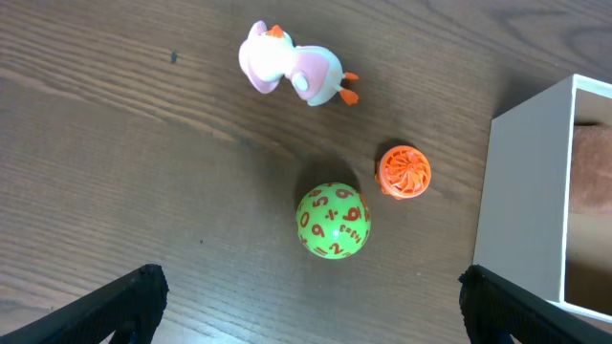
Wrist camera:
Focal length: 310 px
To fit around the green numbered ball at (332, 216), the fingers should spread 2.4 in.
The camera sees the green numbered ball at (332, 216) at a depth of 9.7 in.
